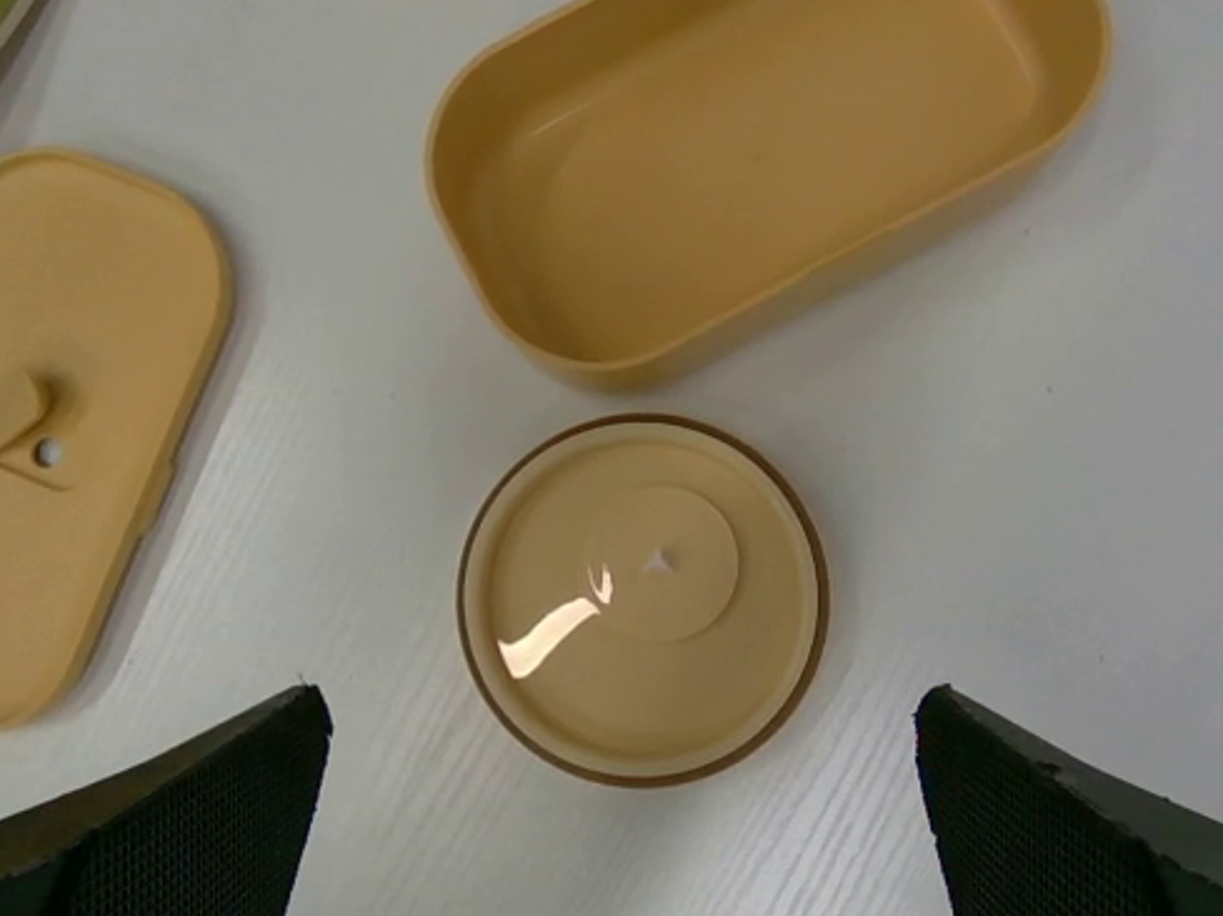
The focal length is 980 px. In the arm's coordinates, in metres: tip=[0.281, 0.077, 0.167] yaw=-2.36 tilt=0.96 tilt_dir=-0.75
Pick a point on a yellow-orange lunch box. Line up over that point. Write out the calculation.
Yellow-orange lunch box: pixel (764, 151)
Spot straight below the gripper: (651, 681)
Offset right in the image ≈ 0.035 m
Offset up in the image ≈ 0.166 m
Image right, in the arm's axes = (cos(yaw), sin(yaw)) = (cos(-2.36), sin(-2.36)) = (-0.710, -0.704)
Image up, in the arm's axes = (-sin(yaw), cos(yaw)) = (0.704, -0.710)
Move = offset right × image right + offset up × image up = 0.035 × (-0.710, -0.704) + 0.166 × (0.704, -0.710) = (0.092, -0.143) m
New position = tip + move = (0.281, 0.077) + (0.092, -0.143) = (0.373, -0.066) m
Distance to move = √(0.092² + (-0.143)²) = 0.170 m
Lined up to begin with (within 0.02 m)? 0.170 ≥ 0.02, so no
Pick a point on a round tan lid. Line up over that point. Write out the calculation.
Round tan lid: pixel (644, 596)
Spot straight below the gripper: (651, 681)
Offset right in the image ≈ -0.002 m
Offset up in the image ≈ 0.025 m
Image right, in the arm's axes = (cos(yaw), sin(yaw)) = (cos(-2.36), sin(-2.36)) = (-0.710, -0.704)
Image up, in the arm's axes = (-sin(yaw), cos(yaw)) = (0.704, -0.710)
Move = offset right × image right + offset up × image up = -0.002 × (-0.710, -0.704) + 0.025 × (0.704, -0.710) = (0.019, -0.016) m
New position = tip + move = (0.281, 0.077) + (0.019, -0.016) = (0.300, 0.061) m
Distance to move = √(0.019² + (-0.016)²) = 0.025 m
Lined up to begin with (within 0.02 m)? 0.025 ≥ 0.02, so no
